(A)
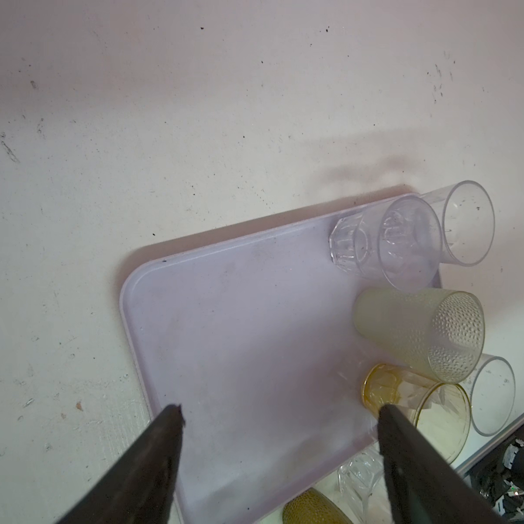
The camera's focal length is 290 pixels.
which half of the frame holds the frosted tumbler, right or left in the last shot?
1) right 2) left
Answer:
1
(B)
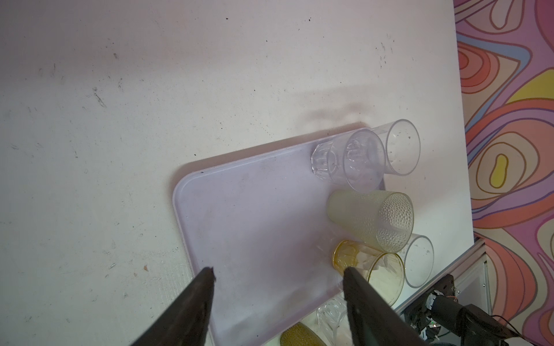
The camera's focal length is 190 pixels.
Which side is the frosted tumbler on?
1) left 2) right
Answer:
2
